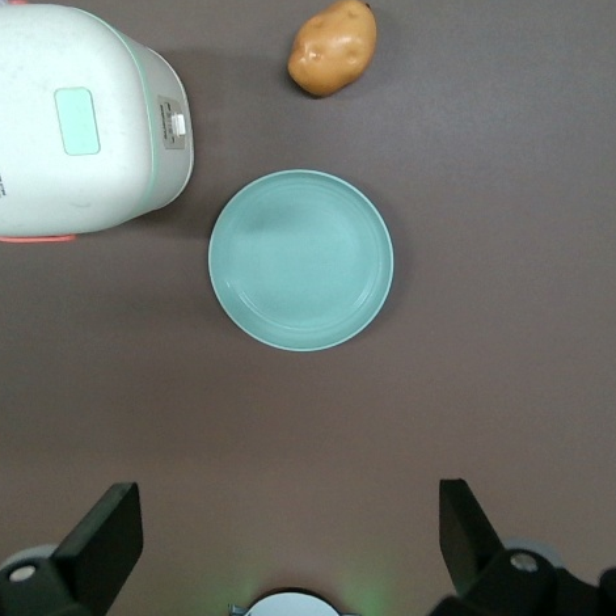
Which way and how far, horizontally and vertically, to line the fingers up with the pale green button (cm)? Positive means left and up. (16.7, 16.5)
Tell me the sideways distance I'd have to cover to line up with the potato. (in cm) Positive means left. -1.5
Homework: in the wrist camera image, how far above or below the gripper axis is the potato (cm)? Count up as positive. 24.2
